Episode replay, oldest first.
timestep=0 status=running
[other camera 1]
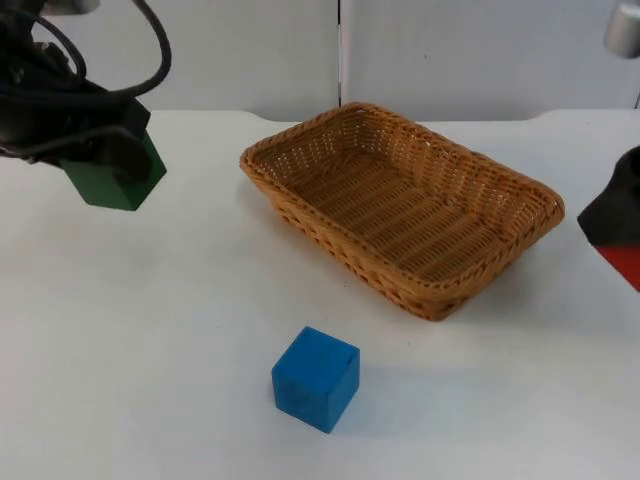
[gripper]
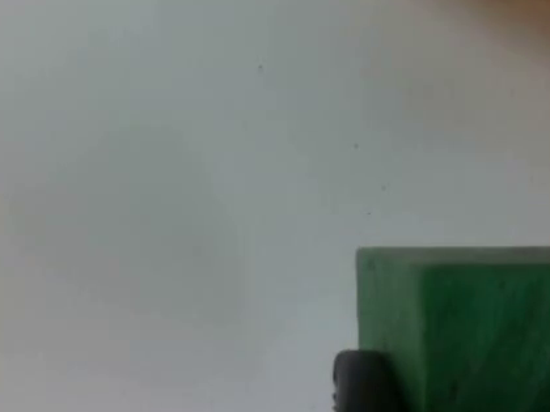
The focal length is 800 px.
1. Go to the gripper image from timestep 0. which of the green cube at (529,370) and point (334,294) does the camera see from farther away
point (334,294)
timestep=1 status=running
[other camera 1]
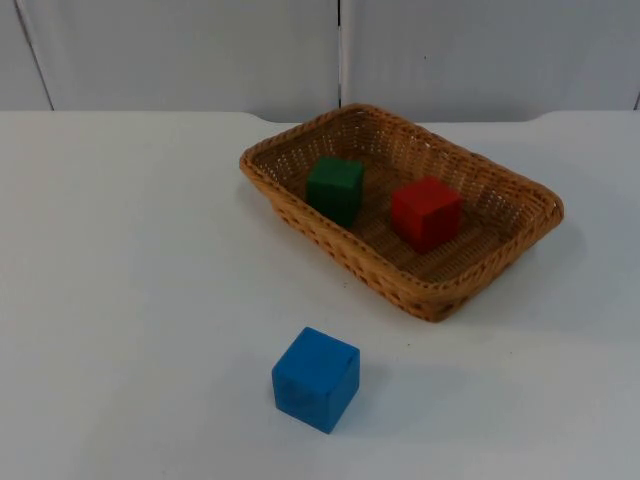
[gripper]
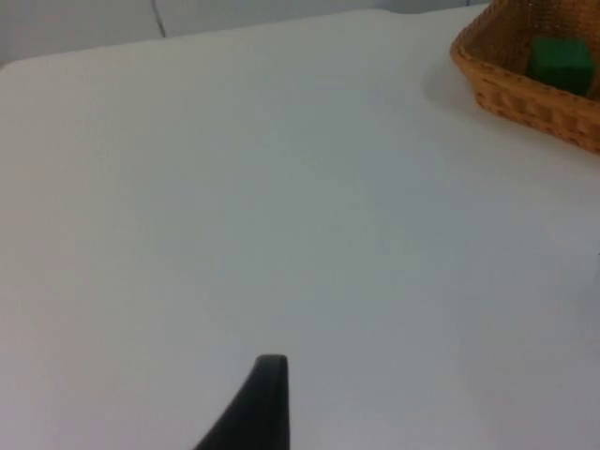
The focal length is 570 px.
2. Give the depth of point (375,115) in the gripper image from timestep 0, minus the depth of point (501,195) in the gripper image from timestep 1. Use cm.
-24.0
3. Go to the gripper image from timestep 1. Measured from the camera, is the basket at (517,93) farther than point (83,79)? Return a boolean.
False
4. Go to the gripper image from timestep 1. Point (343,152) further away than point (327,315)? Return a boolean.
True
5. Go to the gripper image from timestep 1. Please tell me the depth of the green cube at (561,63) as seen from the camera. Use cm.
54.0
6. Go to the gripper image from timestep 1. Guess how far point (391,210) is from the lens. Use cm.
52.4
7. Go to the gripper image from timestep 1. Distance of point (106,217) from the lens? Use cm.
54.1
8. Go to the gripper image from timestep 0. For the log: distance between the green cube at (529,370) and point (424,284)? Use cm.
1.5
